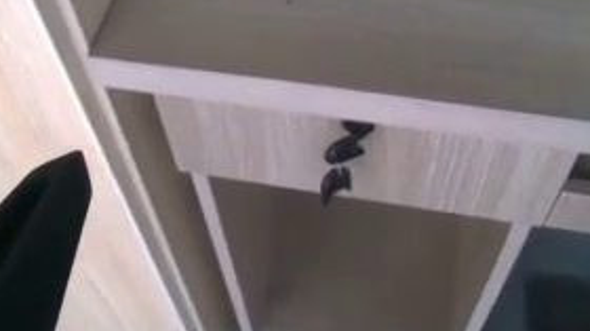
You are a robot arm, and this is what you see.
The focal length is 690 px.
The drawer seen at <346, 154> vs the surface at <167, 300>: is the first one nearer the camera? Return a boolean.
True
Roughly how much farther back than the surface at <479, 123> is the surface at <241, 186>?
~30.5cm
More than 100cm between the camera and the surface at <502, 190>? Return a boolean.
False
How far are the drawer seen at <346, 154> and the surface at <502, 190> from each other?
~12.5cm
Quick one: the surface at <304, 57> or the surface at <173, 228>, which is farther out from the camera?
The surface at <173, 228>
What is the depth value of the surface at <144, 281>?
~69.4cm
